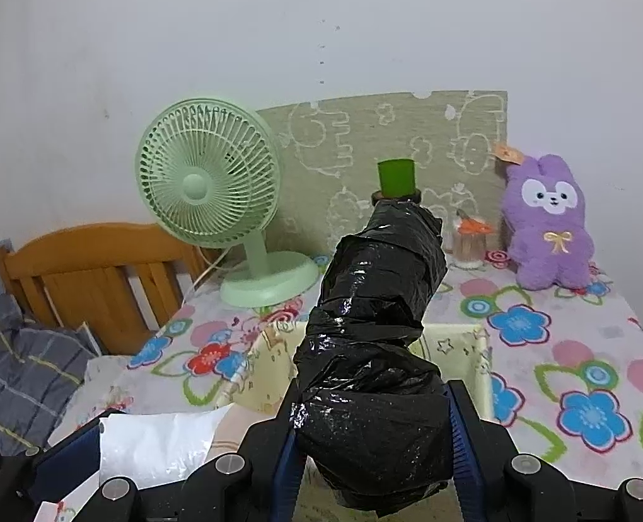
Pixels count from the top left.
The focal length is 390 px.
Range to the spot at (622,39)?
42.7 cm.
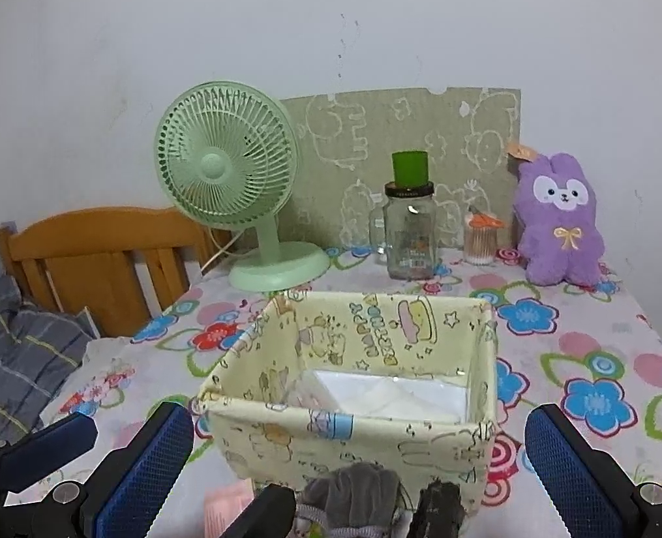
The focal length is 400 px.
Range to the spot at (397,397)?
32.4 cm.
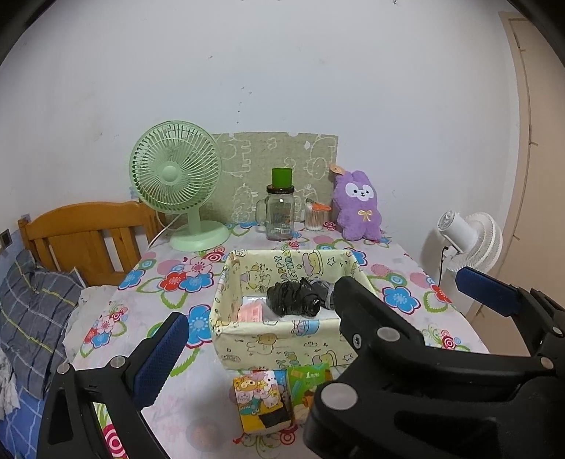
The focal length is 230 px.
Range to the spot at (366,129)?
64.4 cm.
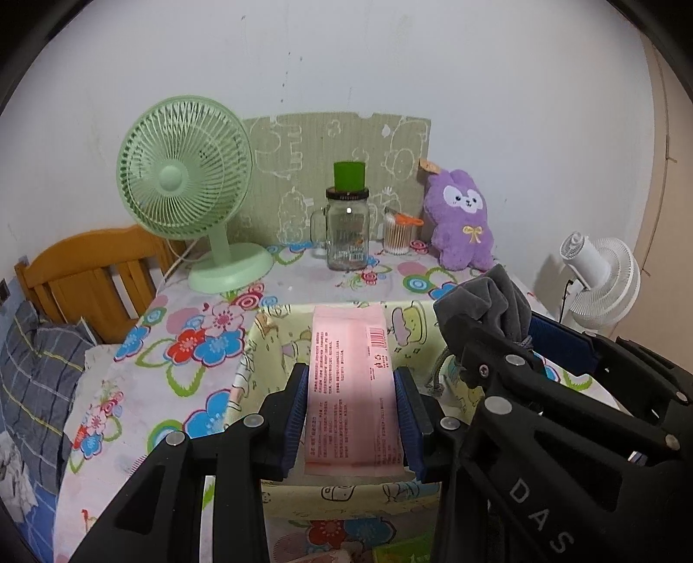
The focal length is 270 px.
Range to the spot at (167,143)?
23.6 cm.
